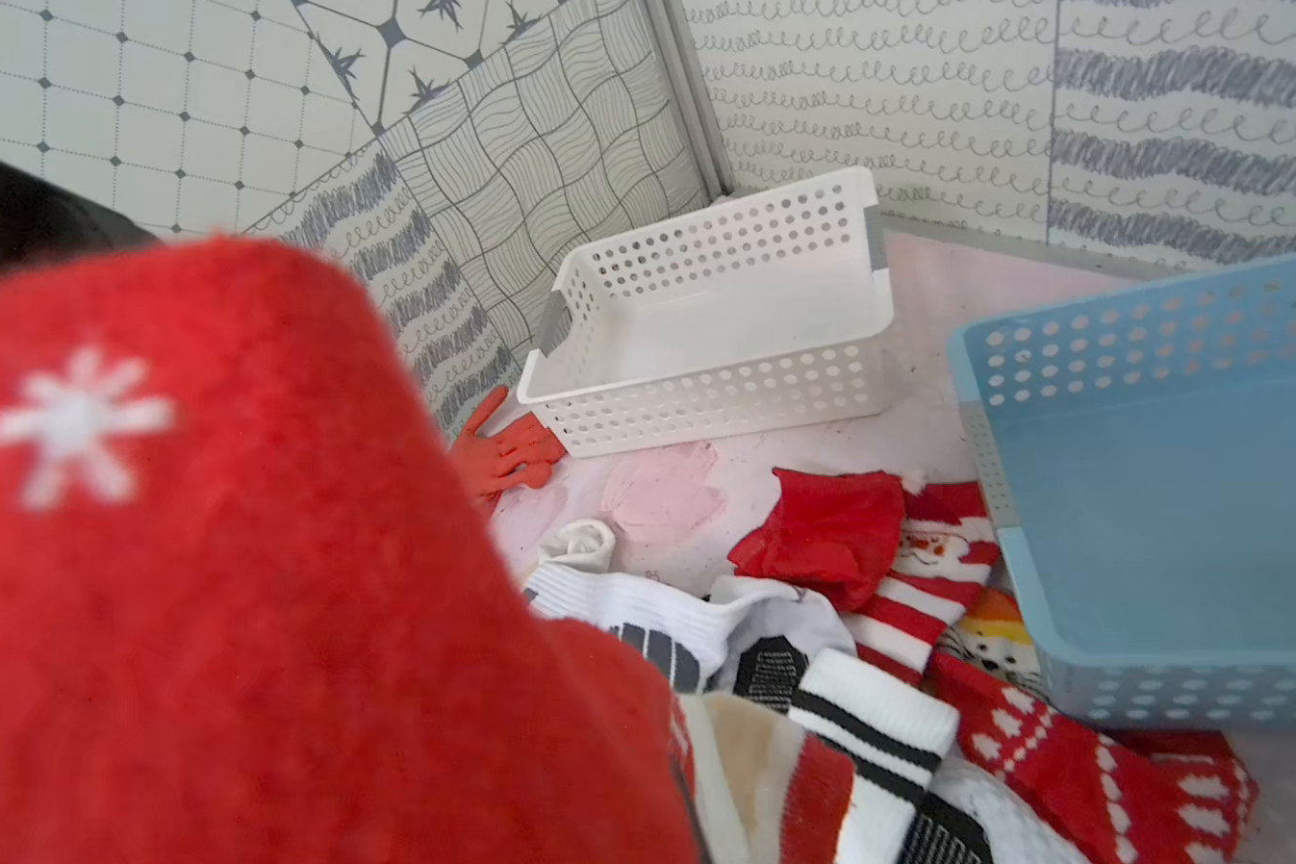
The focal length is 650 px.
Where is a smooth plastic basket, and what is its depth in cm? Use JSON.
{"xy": [1267, 446], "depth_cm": 36.0}
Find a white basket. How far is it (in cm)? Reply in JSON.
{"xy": [716, 317], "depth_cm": 62.9}
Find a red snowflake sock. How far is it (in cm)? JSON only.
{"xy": [947, 558], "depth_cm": 37.9}
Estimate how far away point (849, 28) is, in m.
0.560
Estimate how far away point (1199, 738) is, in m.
0.292
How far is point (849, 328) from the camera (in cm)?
54.9
